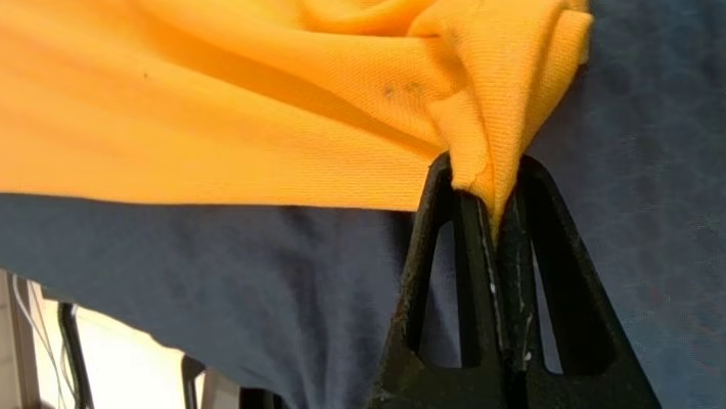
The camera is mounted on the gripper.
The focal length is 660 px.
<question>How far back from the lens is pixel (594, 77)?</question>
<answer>around 13 centimetres</answer>
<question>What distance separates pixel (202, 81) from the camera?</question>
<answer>around 19 centimetres</answer>
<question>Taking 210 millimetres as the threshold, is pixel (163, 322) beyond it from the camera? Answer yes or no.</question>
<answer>yes</answer>
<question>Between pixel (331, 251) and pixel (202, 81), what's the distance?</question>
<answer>around 6 centimetres</answer>
